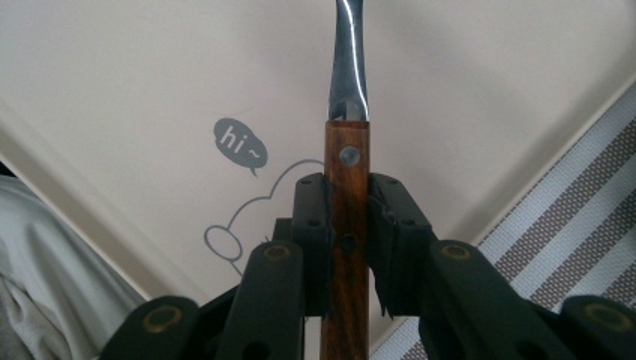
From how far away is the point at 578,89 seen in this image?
6.02 inches

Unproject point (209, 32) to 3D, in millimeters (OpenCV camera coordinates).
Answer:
(-55, -76, 166)

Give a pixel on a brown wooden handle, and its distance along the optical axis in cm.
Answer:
(345, 218), 9.1 cm

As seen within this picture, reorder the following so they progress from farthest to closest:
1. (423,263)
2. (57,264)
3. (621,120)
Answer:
1. (57,264)
2. (621,120)
3. (423,263)

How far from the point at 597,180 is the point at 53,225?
0.32 m

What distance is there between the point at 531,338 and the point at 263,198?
0.13 m

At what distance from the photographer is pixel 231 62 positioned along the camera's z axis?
16.6 centimetres

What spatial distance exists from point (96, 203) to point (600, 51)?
10.27 inches

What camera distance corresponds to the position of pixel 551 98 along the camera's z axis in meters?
0.15

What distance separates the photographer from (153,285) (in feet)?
0.54

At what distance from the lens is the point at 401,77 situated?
0.16 meters

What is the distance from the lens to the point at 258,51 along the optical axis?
165 millimetres

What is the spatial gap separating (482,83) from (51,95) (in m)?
0.22

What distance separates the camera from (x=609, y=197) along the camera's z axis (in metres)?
0.15

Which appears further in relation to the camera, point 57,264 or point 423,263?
point 57,264

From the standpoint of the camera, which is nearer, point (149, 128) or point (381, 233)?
point (381, 233)

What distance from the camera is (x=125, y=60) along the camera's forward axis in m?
0.17

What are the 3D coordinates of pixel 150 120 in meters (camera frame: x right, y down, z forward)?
(-0.087, -0.031, 0.169)

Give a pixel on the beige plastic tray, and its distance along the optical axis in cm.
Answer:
(173, 83), 16.8 cm
